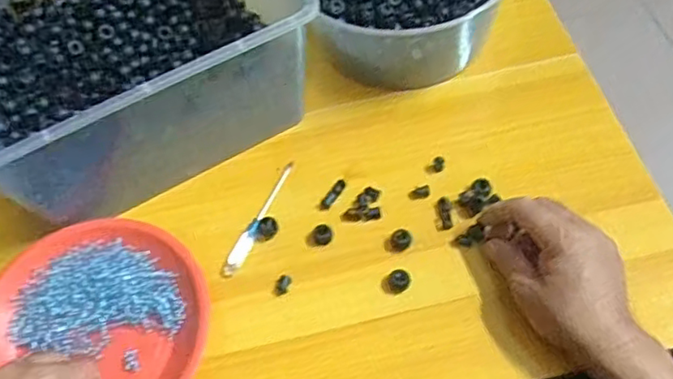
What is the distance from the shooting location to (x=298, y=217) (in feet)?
1.78

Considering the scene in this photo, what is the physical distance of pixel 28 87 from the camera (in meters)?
0.58

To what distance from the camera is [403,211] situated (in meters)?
0.53

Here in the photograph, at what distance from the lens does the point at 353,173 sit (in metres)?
0.57

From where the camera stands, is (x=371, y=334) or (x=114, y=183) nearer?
(x=371, y=334)

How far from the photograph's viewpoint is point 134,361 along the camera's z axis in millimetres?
481

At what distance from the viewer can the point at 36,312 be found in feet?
1.67

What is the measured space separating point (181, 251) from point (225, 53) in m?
0.17

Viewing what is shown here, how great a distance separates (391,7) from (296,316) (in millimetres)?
310

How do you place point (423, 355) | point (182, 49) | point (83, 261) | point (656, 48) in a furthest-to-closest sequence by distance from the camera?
point (656, 48), point (182, 49), point (83, 261), point (423, 355)

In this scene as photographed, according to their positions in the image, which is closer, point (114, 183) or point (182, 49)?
point (114, 183)

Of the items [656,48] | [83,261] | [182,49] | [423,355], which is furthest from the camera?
[656,48]

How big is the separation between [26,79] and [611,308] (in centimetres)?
55.0

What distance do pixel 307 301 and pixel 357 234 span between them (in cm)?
7.2

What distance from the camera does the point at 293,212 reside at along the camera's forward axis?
547 mm

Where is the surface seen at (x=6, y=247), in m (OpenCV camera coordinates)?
(-0.297, 0.052, 0.554)

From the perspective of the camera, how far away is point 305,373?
48.2 cm

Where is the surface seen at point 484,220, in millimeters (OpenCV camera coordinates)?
(124, 26, 505)

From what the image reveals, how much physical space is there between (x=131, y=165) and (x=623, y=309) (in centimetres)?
42.6

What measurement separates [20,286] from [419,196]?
1.142ft

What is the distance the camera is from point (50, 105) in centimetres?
57.9

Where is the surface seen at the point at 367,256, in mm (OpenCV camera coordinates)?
(27, 57, 515)

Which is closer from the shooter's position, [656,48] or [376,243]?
[376,243]
